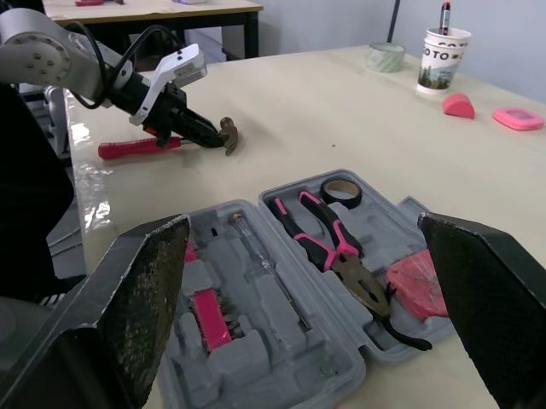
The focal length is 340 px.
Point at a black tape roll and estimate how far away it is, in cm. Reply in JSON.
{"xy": [338, 185], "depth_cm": 35.7}
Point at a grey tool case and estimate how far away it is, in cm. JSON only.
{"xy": [275, 365], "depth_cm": 22.0}
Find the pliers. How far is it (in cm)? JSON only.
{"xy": [342, 260], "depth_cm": 28.2}
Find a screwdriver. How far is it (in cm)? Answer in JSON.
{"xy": [252, 243], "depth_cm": 29.8}
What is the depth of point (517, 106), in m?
0.579
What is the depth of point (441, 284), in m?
0.091
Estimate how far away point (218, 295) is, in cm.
25.7
